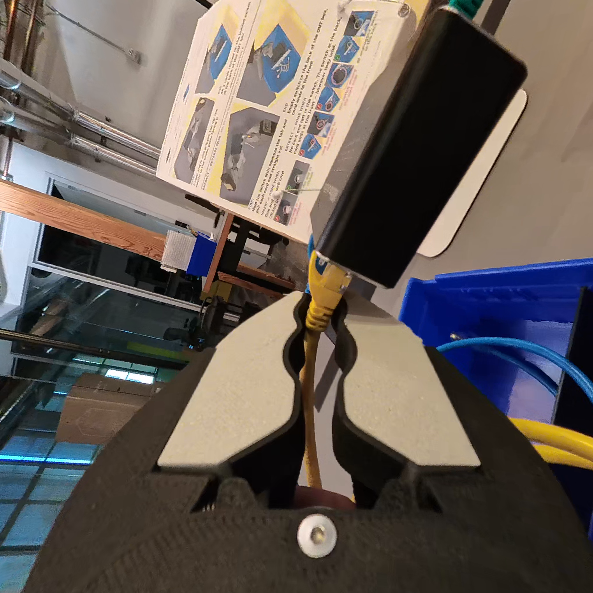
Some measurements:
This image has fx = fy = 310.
depth of point (x=585, y=317)
I'd say 0.19 meters.
Checking: how far is point (x=273, y=213) from my camera right now?
Somewhere near 0.44 meters.
Tell me the distance between the camera and point (x=127, y=117).
That's 4.01 meters.
Give me the depth of point (x=15, y=45).
Looks like 3.40 meters.
Which object has the greater depth, point (x=391, y=409) or point (x=10, y=413)?
Point (x=10, y=413) is further away.
At what distance from the camera does point (x=175, y=229) appear?
I'd say 4.01 meters.
